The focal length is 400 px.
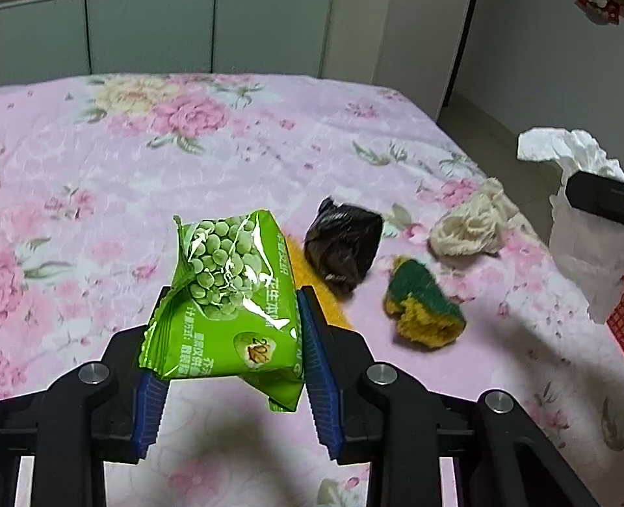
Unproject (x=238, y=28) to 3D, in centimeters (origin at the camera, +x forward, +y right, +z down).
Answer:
(103.1, -19.5, -65.9)

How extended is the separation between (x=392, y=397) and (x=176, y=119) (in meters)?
0.372

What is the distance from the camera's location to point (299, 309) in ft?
0.356

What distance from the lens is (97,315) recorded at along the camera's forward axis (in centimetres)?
21.2

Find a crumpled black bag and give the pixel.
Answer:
(343, 245)

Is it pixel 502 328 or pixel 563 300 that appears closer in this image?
pixel 502 328

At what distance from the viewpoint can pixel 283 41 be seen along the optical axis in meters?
1.123

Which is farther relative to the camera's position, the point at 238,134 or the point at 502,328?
the point at 238,134

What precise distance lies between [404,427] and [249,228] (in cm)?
7.1

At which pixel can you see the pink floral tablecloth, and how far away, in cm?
[7, 225], 23.6 cm

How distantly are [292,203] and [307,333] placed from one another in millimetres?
231

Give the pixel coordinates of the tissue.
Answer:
(585, 238)

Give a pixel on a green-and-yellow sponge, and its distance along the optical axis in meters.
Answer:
[423,310], 0.225 meters

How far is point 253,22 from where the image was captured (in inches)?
40.89

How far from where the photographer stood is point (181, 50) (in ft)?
3.282

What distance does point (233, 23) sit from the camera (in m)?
1.011

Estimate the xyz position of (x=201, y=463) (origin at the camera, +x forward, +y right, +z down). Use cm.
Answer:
(17.2, -4.8, 10.4)

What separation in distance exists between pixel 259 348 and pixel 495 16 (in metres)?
2.588

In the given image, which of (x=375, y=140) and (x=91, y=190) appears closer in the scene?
(x=91, y=190)

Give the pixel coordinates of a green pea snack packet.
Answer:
[228, 290]

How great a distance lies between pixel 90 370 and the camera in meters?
0.073

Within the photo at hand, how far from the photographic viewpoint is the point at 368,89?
1.750ft
